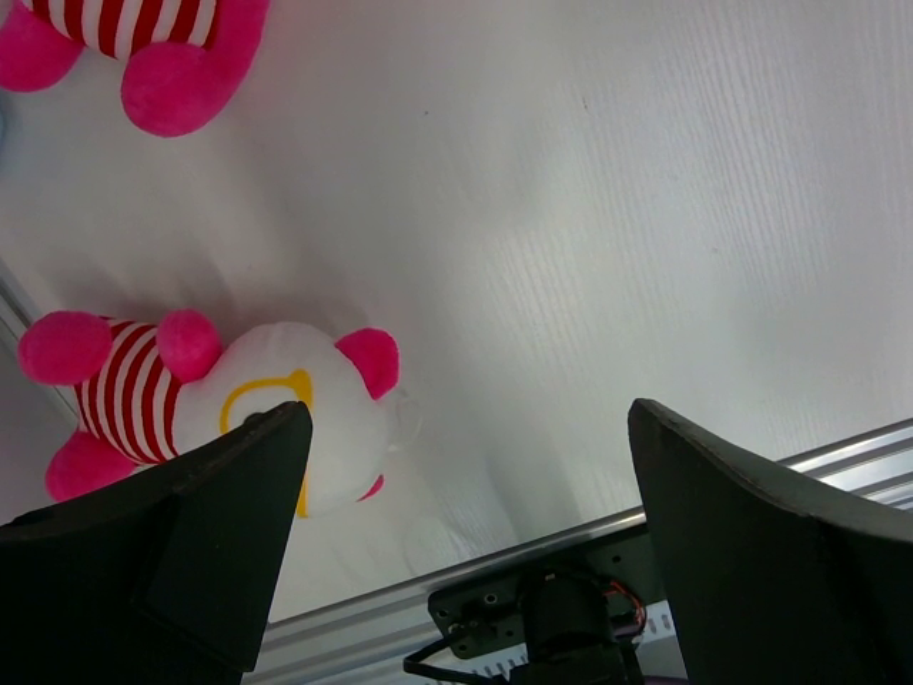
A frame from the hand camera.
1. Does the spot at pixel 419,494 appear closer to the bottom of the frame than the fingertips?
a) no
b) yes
b
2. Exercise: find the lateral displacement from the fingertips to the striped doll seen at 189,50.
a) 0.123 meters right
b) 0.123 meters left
b
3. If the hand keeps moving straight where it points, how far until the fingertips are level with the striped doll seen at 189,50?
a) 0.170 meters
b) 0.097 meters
a
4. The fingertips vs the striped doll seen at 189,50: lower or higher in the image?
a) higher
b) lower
b
